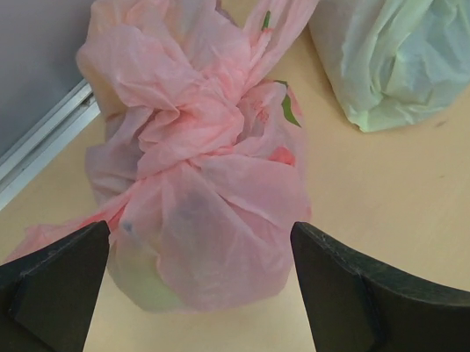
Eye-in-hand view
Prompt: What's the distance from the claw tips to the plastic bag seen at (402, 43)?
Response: 0.237 meters

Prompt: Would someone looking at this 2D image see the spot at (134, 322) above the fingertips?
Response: no

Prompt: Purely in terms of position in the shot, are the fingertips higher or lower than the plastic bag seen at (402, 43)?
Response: lower

